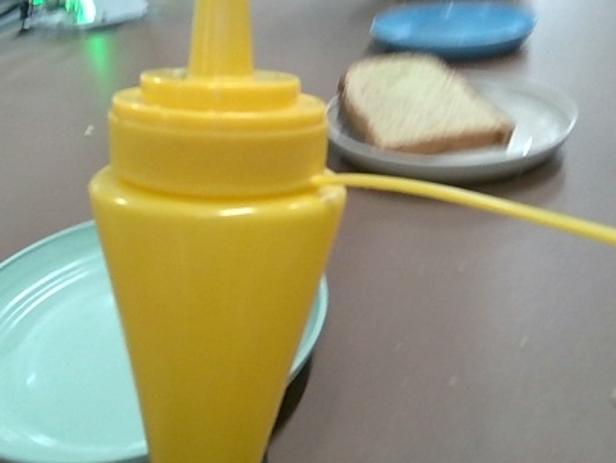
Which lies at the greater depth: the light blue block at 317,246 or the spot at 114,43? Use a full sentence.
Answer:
I can't find the light blue block in this picture.
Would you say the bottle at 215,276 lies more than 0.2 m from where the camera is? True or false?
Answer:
false
